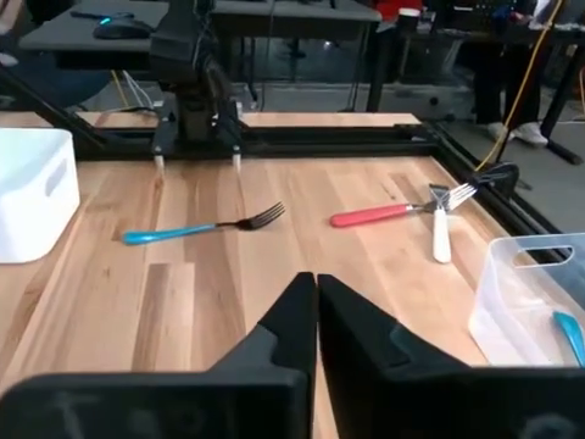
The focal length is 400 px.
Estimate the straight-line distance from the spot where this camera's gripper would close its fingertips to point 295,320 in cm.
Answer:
3.5

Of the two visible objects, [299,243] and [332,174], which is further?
[332,174]

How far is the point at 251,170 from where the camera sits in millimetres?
554

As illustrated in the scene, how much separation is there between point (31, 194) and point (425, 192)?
1.511 ft

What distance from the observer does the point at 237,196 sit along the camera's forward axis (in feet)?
1.622

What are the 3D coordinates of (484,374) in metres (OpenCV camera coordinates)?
(0.017, 0.014, 0.036)

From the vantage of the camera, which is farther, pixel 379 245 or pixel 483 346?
pixel 379 245

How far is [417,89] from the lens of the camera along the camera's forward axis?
11.316 feet

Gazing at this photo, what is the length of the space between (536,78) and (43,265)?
123.08 inches

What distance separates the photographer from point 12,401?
34 mm

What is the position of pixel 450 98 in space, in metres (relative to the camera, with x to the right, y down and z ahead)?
(1.322, -1.019, 3.334)

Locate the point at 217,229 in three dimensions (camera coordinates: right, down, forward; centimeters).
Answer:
(-8.4, 1.1, 43.7)

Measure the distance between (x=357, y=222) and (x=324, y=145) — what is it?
0.184 m

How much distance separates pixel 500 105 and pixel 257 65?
202.2cm

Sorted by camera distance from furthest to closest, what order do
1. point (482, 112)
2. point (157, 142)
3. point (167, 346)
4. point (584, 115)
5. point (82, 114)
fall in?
point (584, 115) > point (482, 112) > point (82, 114) > point (157, 142) > point (167, 346)

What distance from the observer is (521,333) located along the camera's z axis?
11.07 inches

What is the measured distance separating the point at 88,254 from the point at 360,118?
536 millimetres

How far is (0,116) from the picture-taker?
2.115 ft

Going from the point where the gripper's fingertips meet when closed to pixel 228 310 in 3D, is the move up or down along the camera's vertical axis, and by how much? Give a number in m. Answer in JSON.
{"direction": "down", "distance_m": 0.061}

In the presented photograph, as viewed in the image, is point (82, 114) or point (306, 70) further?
point (306, 70)

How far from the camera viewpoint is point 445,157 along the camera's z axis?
0.610m

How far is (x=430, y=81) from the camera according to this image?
3373mm

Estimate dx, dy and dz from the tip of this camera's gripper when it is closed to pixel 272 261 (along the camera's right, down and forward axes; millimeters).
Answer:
(-29, 24, 293)

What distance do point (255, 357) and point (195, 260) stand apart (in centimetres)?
34.5

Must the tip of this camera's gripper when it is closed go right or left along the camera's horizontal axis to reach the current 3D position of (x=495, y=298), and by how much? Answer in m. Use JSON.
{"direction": "right", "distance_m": 0.147}

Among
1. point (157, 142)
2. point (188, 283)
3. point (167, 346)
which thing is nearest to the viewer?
point (167, 346)

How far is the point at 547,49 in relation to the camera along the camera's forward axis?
2454mm
